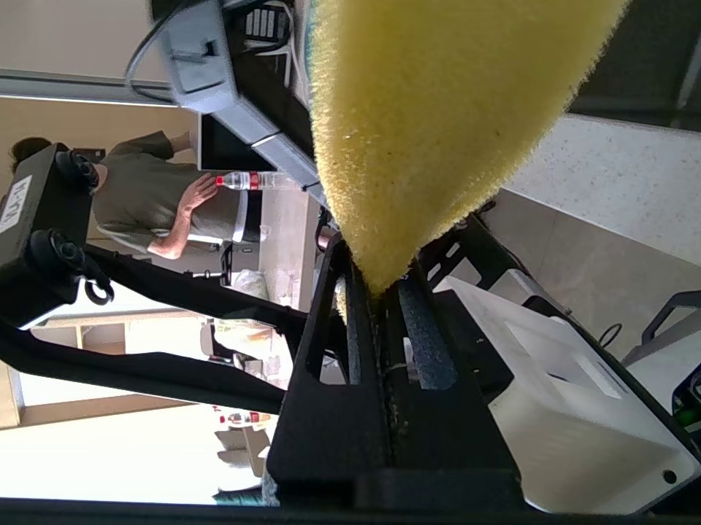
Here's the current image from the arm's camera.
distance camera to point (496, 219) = 189 cm
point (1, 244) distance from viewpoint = 16 cm
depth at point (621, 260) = 142 cm
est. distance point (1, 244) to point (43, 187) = 3 cm
